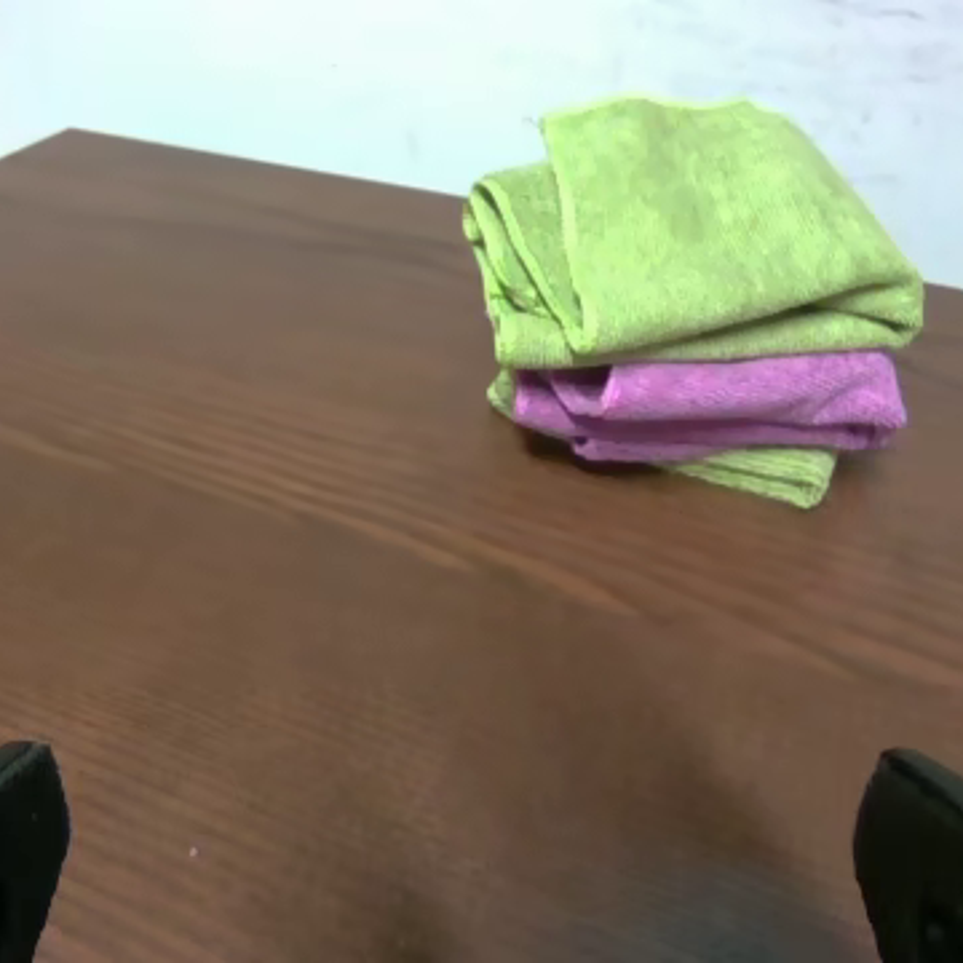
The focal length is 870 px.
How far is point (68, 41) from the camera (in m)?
0.695
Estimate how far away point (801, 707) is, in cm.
28.9
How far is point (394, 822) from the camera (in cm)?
25.2
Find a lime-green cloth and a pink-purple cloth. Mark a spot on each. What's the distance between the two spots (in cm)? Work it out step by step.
Lime-green cloth: at (782, 472), depth ≈ 36.0 cm
Pink-purple cloth: at (651, 410), depth ≈ 32.2 cm
Difference in the image plane ≈ 6.7 cm
Depth difference = 36.0 - 32.2 = 3.8 cm
Straight-line distance = √(difference in the image plane² + depth difference²) = √(6.7² + 3.8²) = 7.7 cm
